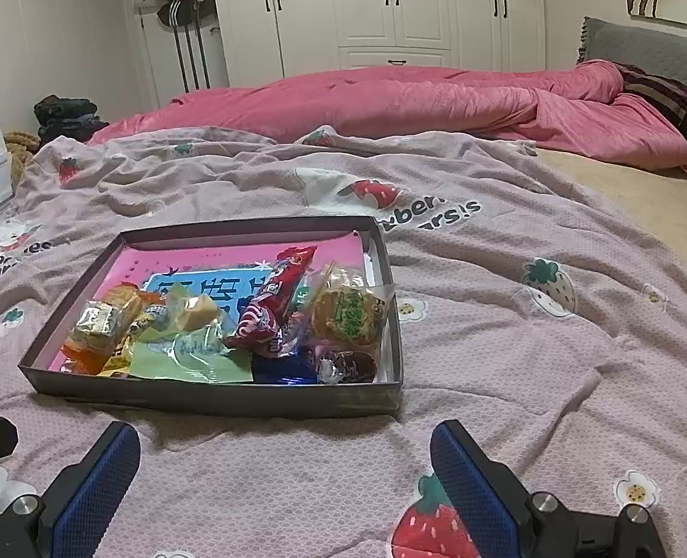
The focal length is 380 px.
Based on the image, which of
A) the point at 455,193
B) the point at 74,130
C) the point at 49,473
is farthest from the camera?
the point at 74,130

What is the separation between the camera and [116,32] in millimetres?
2218

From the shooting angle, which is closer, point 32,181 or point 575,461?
point 575,461

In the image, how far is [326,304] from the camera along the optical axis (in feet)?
0.81

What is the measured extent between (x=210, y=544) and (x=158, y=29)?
3638mm

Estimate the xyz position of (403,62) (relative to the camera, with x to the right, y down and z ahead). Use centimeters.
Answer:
(47.3, -152.7, 231.6)

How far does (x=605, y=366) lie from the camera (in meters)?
0.24

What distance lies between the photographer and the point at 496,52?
2.22 meters

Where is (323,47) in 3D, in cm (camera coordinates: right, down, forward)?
(-7.8, -161.3, 224.7)

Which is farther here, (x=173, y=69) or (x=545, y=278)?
(x=173, y=69)

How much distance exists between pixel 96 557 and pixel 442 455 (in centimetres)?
19.9

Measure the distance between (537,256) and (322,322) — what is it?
0.24 m

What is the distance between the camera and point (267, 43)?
2204 millimetres

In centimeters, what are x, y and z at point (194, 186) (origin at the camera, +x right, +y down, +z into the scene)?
(-21.8, -14.3, 51.9)

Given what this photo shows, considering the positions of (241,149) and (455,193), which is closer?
(455,193)

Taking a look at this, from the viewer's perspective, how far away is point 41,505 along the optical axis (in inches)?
1.98

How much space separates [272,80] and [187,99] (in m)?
1.22

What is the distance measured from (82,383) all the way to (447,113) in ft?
2.78

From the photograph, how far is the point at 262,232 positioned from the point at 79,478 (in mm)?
356

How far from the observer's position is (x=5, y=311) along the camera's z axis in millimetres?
324

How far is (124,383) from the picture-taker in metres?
0.21

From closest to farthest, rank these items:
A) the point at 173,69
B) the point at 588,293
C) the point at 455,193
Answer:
the point at 588,293, the point at 455,193, the point at 173,69

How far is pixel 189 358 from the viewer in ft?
0.72
